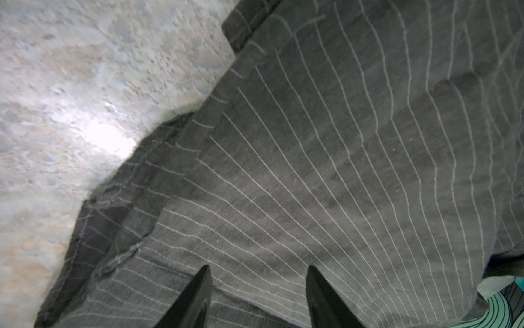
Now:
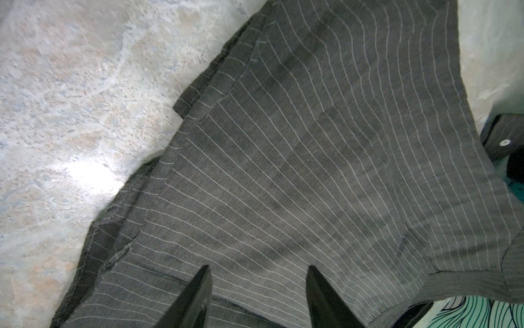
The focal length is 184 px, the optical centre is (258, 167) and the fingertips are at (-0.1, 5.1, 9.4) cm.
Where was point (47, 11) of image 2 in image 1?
out of view
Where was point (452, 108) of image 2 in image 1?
out of view
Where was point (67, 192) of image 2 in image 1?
[48, 146]
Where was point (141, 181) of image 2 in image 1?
[159, 151]
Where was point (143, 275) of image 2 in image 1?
[153, 273]
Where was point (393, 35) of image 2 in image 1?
out of view
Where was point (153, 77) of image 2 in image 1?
out of view
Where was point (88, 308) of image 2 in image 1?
[83, 305]
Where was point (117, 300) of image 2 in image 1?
[119, 300]
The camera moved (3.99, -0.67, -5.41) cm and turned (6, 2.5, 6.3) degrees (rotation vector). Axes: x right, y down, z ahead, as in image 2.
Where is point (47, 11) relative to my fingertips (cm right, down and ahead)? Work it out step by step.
In image 1: out of view, so can't triangulate
Depth ~ 10.4 cm
Right of the camera ~ -12.0 cm
Down from the camera ~ -8.3 cm
Offset = (right, down, depth) - fingertips = (-12.0, -8.3, 10.4) - (-0.1, 5.1, 9.4) = (-11.9, -13.4, 1.0) cm
Between the fingers? no
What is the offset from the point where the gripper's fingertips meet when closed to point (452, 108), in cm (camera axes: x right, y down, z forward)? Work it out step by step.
In image 1: out of view, so can't triangulate
Depth ~ 20.3 cm
Right of the camera ~ 21.5 cm
Down from the camera ~ -6.2 cm
Offset = (right, down, depth) - fingertips = (21.5, -6.2, 20.3) - (-0.1, 5.1, 9.4) = (21.6, -11.3, 10.9) cm
Between the fingers? no
